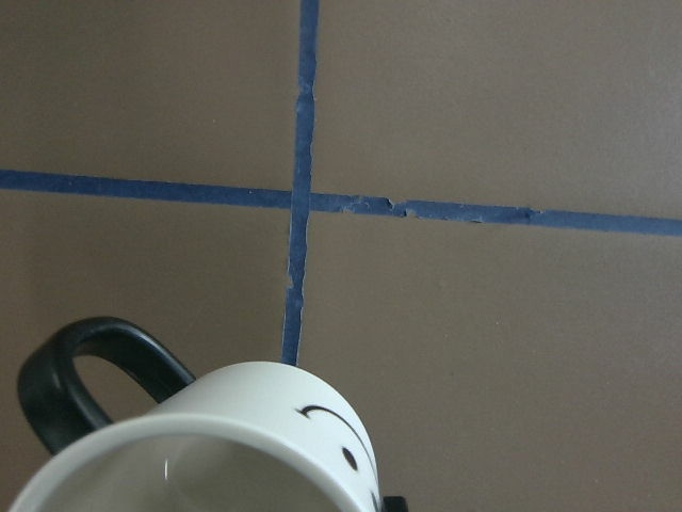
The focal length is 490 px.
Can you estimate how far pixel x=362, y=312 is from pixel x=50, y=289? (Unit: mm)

around 165 mm

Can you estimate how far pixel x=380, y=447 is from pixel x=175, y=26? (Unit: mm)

around 254 mm

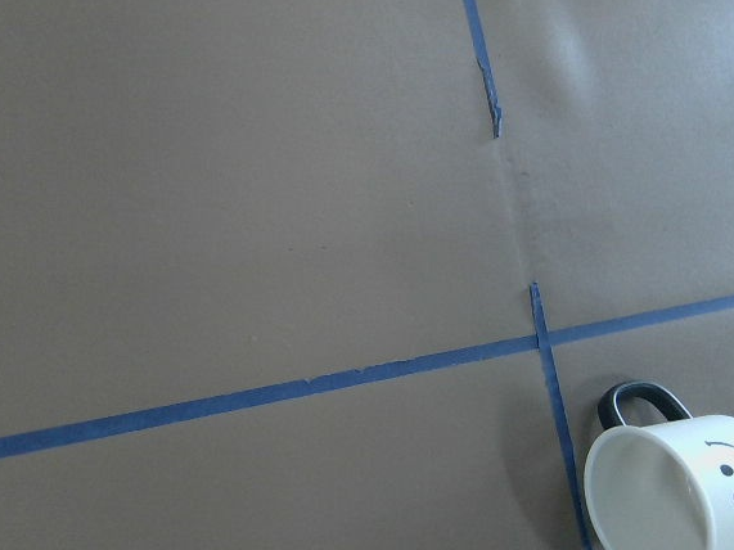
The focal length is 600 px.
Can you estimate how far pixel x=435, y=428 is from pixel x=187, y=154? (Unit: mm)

around 223 mm

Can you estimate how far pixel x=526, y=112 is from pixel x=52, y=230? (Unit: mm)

around 327 mm

